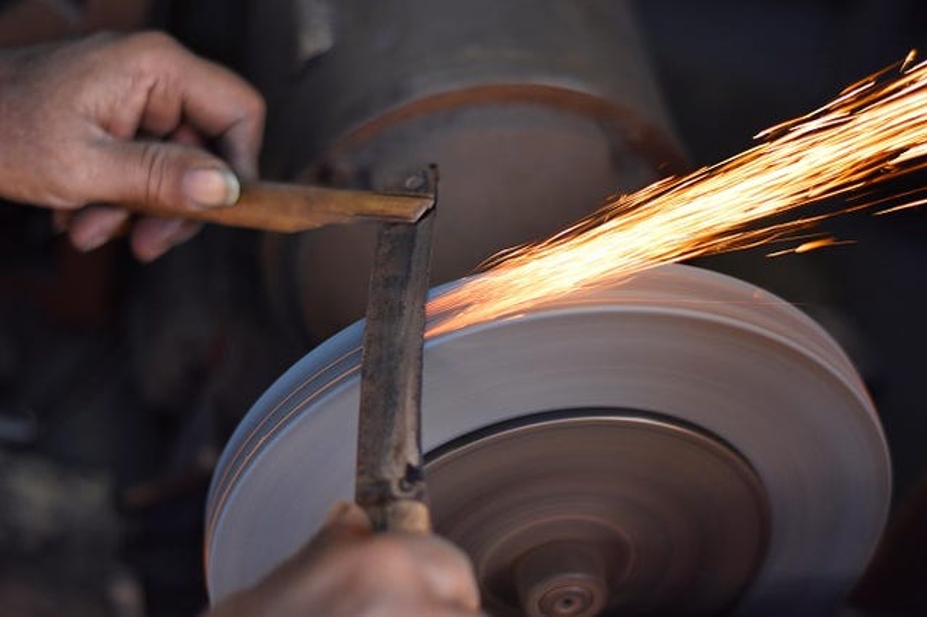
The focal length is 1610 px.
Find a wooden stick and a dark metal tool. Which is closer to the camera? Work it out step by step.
Wooden stick: pixel (299, 209), depth ≈ 87.5 cm
Dark metal tool: pixel (396, 377), depth ≈ 79.2 cm
Comparison: 79.2 < 87.5
Answer: dark metal tool
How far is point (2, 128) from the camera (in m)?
0.969
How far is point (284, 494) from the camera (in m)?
0.865
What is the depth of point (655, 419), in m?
0.876
